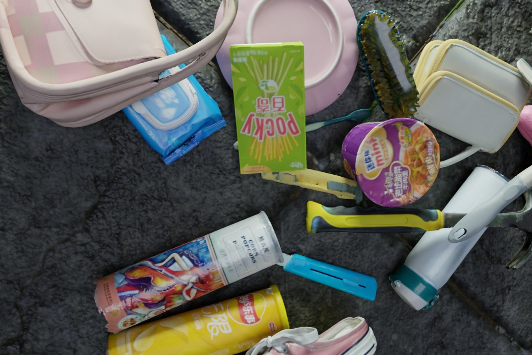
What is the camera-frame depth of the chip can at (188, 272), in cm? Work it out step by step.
Edge pixels: (98, 310), (276, 234)
Physical size parallel to the image plane ≈ 23.6 cm
Apparent size = √((276 - 98)² + (310 - 234)²) = 194 px
Focal length ≈ 450 px
Distance = focal length × physical size / apparent size = 450 × 23.6 / 194 = 54.7 cm
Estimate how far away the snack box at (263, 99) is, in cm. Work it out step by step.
Edge pixels: (265, 43), (275, 172)
Physical size parallel to the image plane ≈ 15.7 cm
Apparent size = √((275 - 265)² + (172 - 43)²) = 129 px
Distance = focal length × physical size / apparent size = 450 × 15.7 / 129 = 54.8 cm
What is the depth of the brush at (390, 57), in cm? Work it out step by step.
Edge pixels: (370, 10), (403, 117)
Physical size parallel to the image plane ≈ 14.6 cm
Apparent size = √((403 - 370)² + (117 - 10)²) = 112 px
Distance = focal length × physical size / apparent size = 450 × 14.6 / 112 = 58.7 cm
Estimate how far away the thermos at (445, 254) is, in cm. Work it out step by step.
Edge pixels: (503, 175), (404, 301)
Physical size parallel to the image plane ≈ 23.3 cm
Apparent size = √((503 - 404)² + (301 - 175)²) = 160 px
Distance = focal length × physical size / apparent size = 450 × 23.3 / 160 = 65.5 cm
